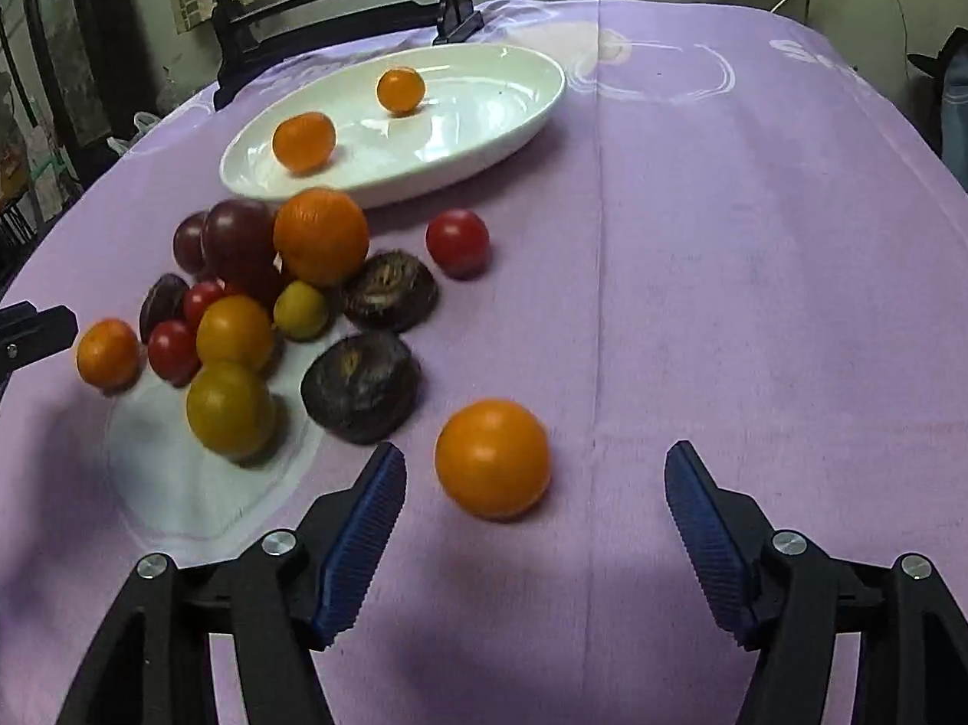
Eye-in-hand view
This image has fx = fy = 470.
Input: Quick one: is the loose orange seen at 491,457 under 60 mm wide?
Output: yes
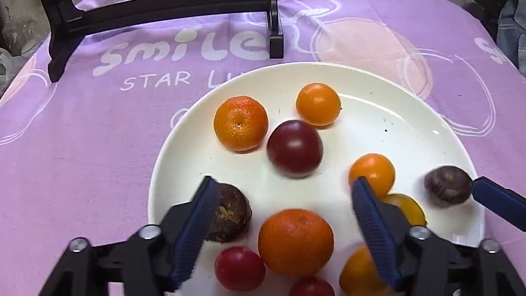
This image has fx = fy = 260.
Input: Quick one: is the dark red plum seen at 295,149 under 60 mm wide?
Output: yes
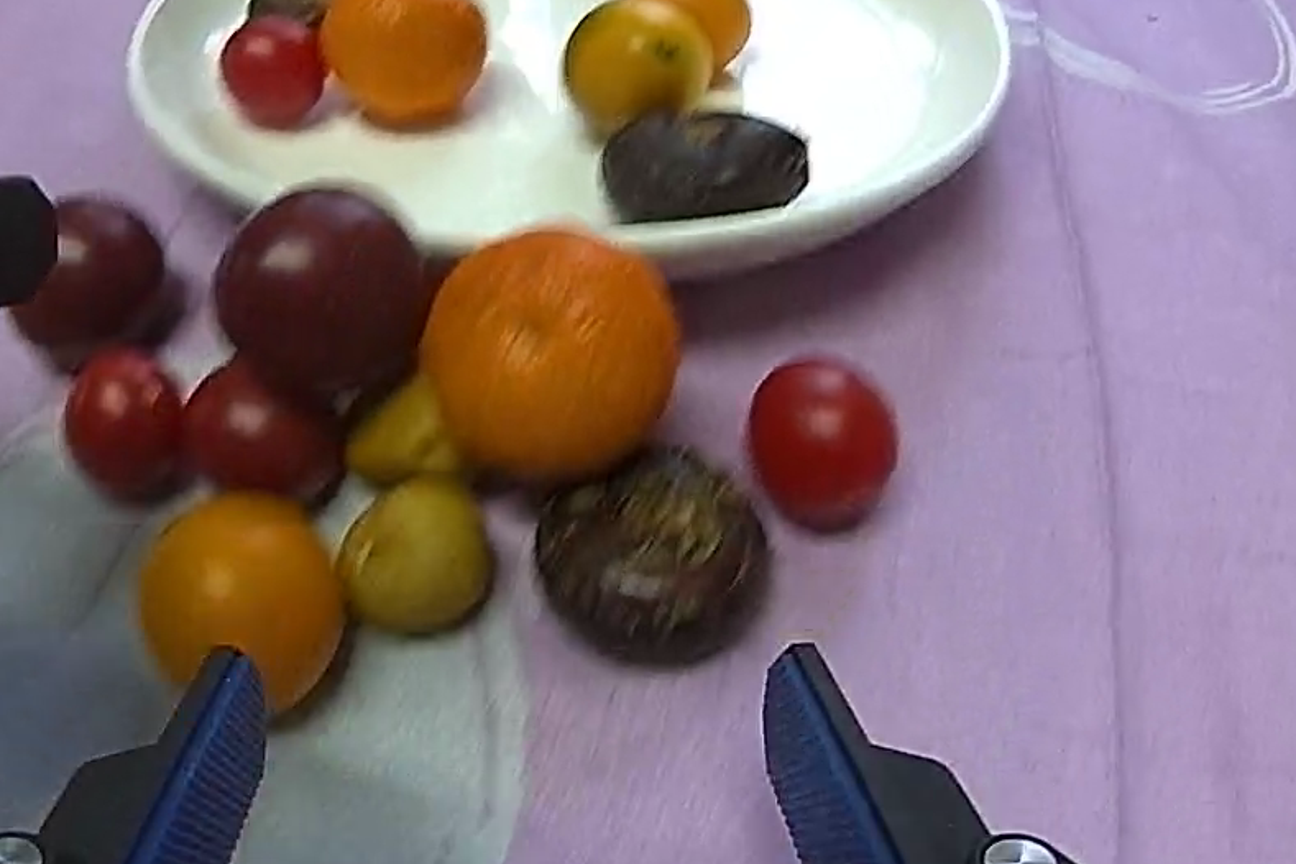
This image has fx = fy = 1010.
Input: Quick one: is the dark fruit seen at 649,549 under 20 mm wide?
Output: no
